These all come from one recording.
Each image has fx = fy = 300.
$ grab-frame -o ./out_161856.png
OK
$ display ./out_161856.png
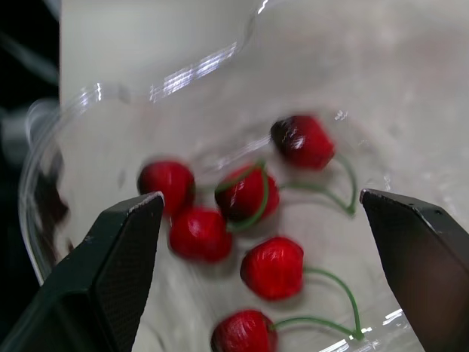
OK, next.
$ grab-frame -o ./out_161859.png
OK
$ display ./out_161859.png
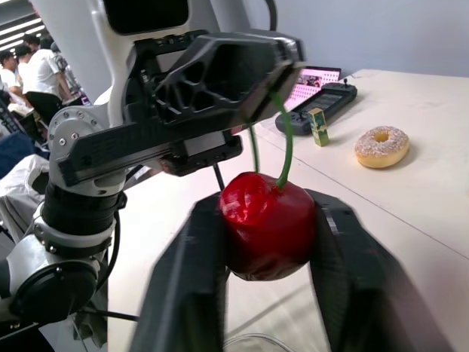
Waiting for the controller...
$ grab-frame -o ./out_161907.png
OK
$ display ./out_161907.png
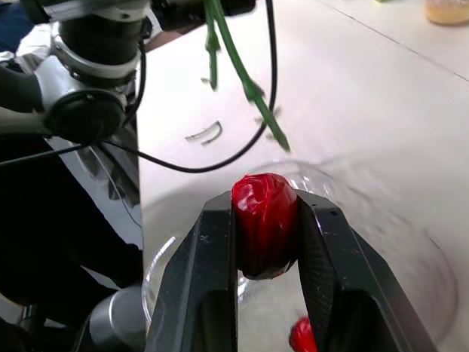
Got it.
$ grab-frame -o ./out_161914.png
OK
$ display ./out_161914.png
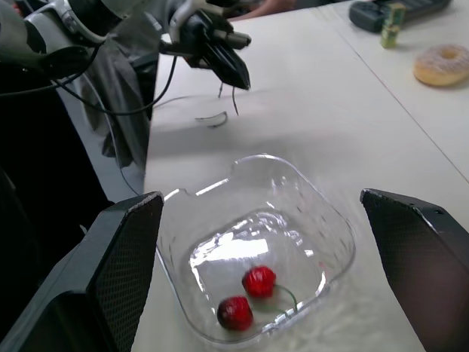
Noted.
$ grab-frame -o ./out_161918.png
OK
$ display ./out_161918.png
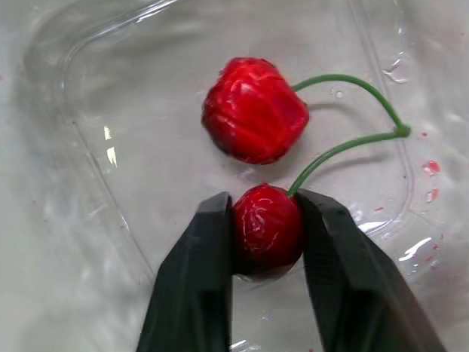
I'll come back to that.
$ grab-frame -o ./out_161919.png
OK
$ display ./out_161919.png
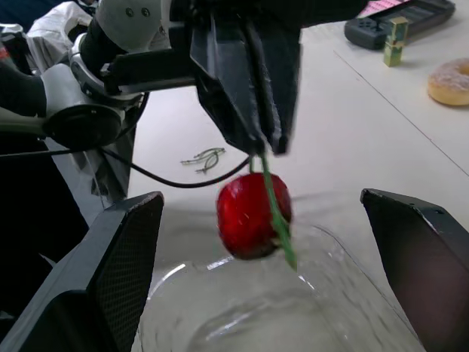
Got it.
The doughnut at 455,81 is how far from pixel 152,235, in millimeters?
447mm

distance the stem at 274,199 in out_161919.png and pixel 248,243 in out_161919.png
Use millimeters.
15mm

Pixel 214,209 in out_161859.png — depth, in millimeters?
77mm

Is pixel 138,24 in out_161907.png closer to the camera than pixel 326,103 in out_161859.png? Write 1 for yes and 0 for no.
1

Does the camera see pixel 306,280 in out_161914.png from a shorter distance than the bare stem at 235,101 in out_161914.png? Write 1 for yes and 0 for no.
1

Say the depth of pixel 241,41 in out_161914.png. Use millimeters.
358mm

